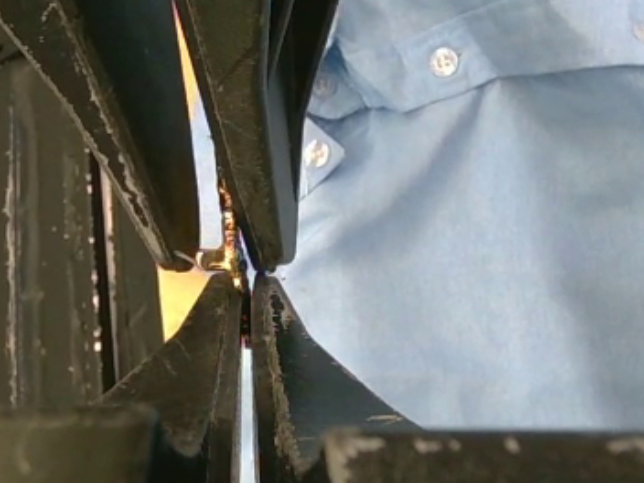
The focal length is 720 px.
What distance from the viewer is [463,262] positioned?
0.286m

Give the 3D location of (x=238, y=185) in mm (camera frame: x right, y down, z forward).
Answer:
(-14, -9, 120)

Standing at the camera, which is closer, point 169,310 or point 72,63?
point 72,63

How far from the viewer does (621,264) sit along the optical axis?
264 mm

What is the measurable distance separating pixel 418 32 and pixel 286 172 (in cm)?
18.4

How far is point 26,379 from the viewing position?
1.289 feet

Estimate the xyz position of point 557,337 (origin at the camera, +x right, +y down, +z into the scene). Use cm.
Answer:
(8.4, 3.4, 26.8)

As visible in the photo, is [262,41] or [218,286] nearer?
[262,41]

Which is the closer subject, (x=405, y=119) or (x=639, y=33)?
(x=639, y=33)

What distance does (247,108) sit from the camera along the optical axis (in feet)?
0.364

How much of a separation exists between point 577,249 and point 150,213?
0.628 feet

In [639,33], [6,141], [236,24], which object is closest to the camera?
[236,24]

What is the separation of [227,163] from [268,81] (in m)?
0.015

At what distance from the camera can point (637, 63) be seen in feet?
0.766

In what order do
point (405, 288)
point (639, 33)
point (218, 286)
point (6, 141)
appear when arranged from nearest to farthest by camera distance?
point (218, 286)
point (639, 33)
point (405, 288)
point (6, 141)

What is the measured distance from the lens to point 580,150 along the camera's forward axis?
0.276 m

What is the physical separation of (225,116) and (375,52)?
19.8 cm

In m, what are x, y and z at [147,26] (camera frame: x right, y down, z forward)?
(-0.030, -0.037, 0.121)

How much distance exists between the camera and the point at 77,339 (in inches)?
15.14

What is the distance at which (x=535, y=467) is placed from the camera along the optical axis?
3.4 centimetres

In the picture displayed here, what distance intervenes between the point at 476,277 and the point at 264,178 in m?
0.179

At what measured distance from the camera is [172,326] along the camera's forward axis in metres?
0.359

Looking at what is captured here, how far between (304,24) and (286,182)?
0.104ft
